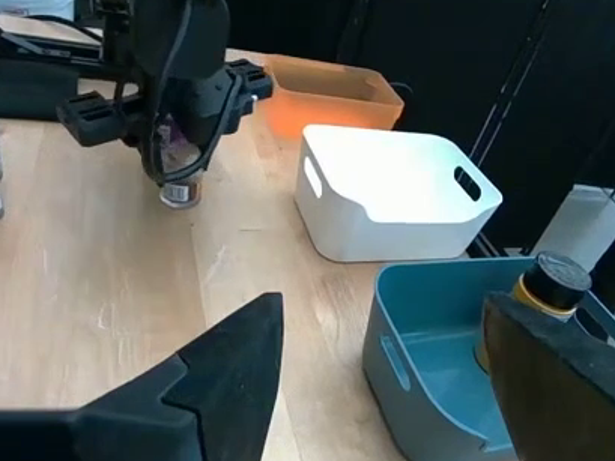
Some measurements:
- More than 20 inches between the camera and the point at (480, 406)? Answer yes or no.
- No.
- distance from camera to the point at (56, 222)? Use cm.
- 43.9 centimetres.
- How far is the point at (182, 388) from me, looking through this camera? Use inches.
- 2.6 inches.
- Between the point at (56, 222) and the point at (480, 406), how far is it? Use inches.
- 15.4 inches.
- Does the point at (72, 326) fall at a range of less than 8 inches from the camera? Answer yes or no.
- No.
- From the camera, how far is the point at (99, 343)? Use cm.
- 35.6 centimetres.
